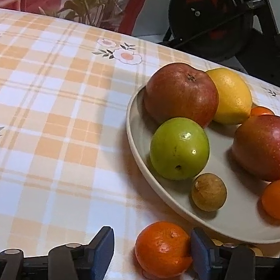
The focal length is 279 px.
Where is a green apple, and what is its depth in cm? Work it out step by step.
Location: (179, 147)
Opposite edges: (179, 117), (179, 180)
Size in the image = 180 - 117 = 63 px
True size ~ 4.7 cm
Depth = focal length * true size / size in the image = 279 * 4.7 / 63 = 20.8 cm
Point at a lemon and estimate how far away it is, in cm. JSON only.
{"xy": [231, 96], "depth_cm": 25.8}
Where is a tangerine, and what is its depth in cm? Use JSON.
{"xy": [163, 248], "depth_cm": 15.6}
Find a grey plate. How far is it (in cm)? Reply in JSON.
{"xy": [235, 217], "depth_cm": 22.1}
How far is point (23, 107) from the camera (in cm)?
22.5
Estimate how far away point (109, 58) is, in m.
0.319
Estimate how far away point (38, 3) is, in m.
0.556
